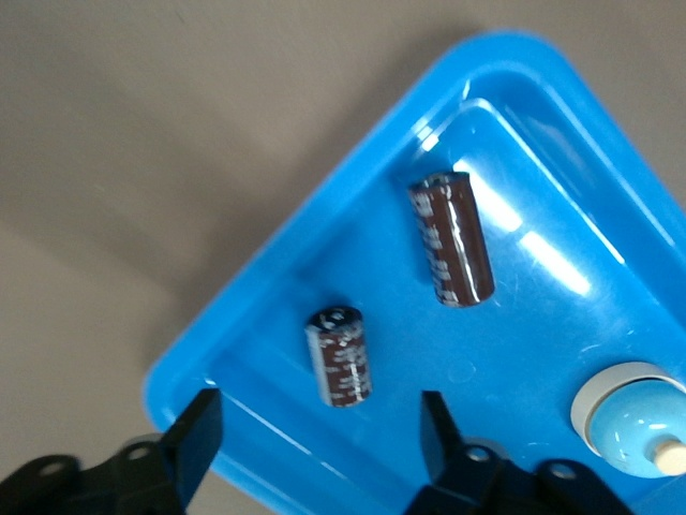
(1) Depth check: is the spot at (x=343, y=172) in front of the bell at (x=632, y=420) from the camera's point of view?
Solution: Yep
